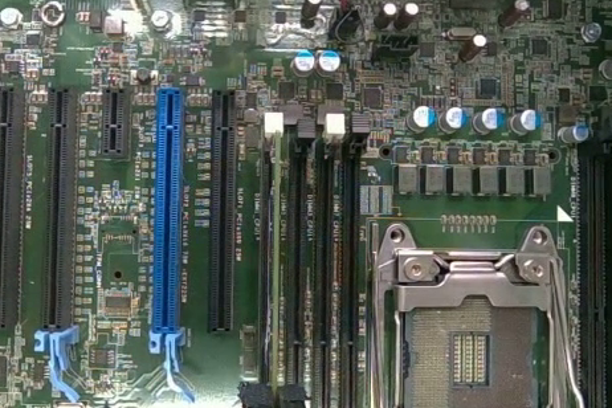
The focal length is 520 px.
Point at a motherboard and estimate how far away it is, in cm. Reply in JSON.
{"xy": [123, 268], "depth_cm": 20.1}
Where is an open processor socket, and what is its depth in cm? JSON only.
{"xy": [470, 346], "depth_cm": 19.9}
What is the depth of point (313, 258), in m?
0.20
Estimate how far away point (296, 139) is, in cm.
18.7
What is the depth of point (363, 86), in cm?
20.6
